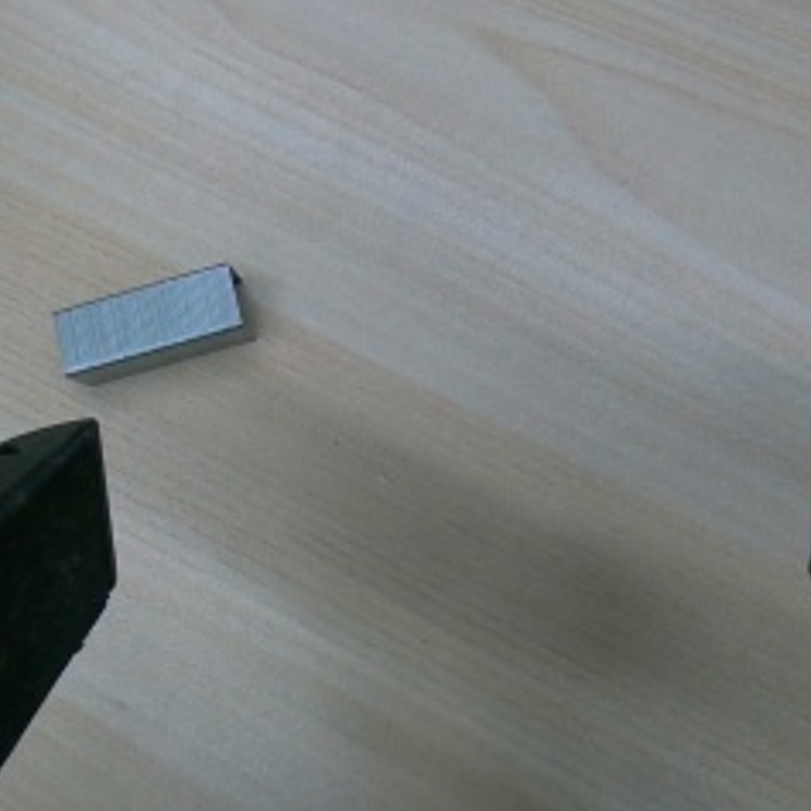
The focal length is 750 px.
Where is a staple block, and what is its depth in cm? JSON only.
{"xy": [148, 319], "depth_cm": 13.2}
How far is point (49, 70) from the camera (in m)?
0.15
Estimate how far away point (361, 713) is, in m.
0.13
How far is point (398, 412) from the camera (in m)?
0.14
